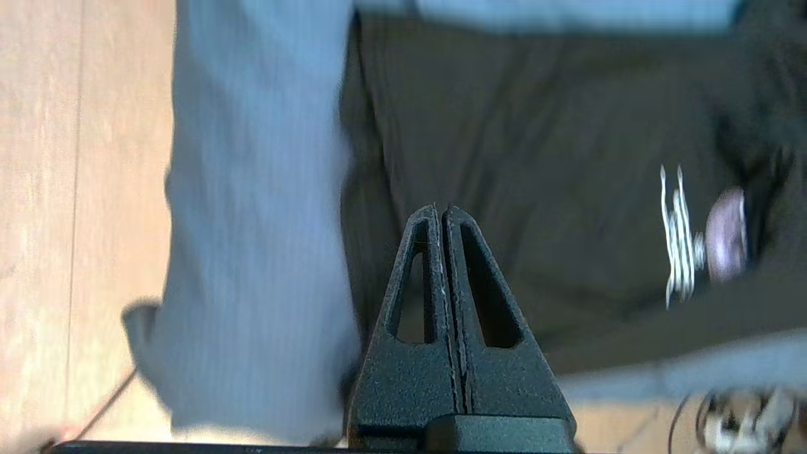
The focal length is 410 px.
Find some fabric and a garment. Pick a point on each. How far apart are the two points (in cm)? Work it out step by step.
Fabric: pixel (244, 345), depth: about 31.1 cm
Garment: pixel (525, 128), depth: about 33.7 cm
Difference across the image: about 27.8 cm
Depth difference = 33.7 - 31.1 = 2.6 cm
Straight-line distance = sqrt(difference across the image^2 + depth difference^2) = sqrt(27.8^2 + 2.6^2) = 27.9 cm
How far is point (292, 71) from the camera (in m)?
0.312
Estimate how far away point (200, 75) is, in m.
0.307
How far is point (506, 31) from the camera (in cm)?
35.4
